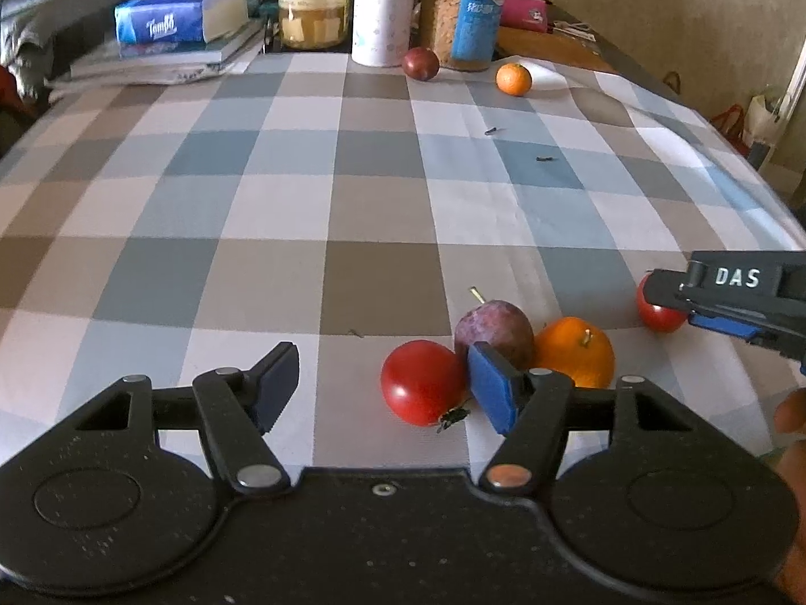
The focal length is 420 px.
Q: Once the picture is rotated 180 degrees, which would have the larger top-origin y pixel value, the orange at x=513, y=79 or the red tomato at x=425, y=380?
(A) the orange
(B) the red tomato
A: A
Q: If a sensor reports each object's distance from the lens in meters, which reading would be higher, the red tomato at x=425, y=380 or the orange at x=513, y=79?
(A) the orange
(B) the red tomato
A: A
Q: Leaving out the nearer of the orange at x=513, y=79 and the red tomato at x=425, y=380 to the camera, is the orange at x=513, y=79 the one left?
(A) no
(B) yes
A: B
